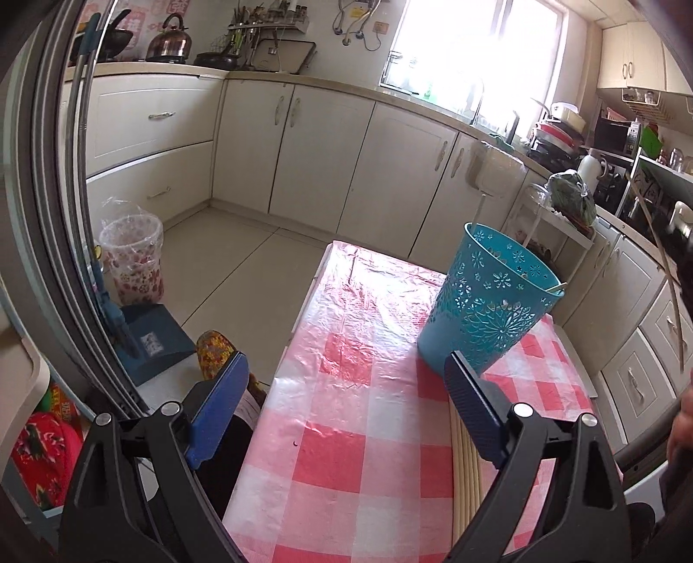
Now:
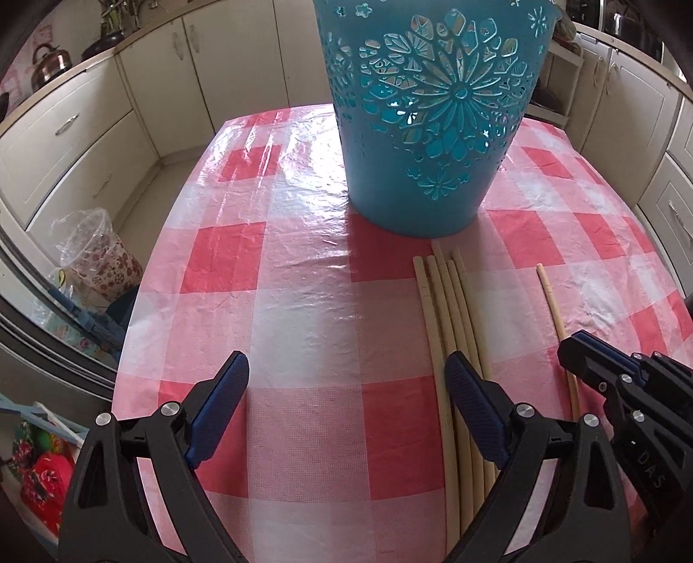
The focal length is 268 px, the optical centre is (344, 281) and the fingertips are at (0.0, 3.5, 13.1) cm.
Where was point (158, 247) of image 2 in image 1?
[300, 332]
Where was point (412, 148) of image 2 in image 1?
[471, 344]
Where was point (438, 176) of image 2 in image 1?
[476, 358]
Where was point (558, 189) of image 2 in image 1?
[531, 365]
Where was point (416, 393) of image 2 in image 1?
[443, 453]
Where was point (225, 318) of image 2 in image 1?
[352, 396]
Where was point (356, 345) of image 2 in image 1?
[419, 427]
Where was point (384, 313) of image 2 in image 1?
[432, 415]
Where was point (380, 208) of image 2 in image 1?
[438, 362]
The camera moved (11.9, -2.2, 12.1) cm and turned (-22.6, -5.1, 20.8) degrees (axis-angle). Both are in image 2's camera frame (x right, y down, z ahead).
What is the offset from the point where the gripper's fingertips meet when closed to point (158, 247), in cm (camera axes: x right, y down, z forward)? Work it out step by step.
Match in image 1: (300, 332)
Lens distortion: too large to triangulate
Depth by eye ~ 16.6 cm
Right of the camera ~ -14.2 cm
Down from the camera ~ -2.6 cm
Offset = (right, down, depth) - fingertips = (-14.2, -2.6, 16.6) - (0.0, 3.5, 13.1) = (-14.2, -6.1, 3.5) cm
Between the fingers? no
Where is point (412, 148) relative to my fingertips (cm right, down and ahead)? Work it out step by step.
Match in image 1: (471, 344)
Lens distortion: too large to triangulate
Depth by eye ~ 11.3 cm
Right of the camera ~ 3.2 cm
Down from the camera ~ -6.3 cm
Offset = (right, down, depth) - fingertips = (3.2, -6.3, 11.3) - (0.0, 3.5, 13.1) = (3.2, -9.8, -1.8) cm
Between the fingers? no
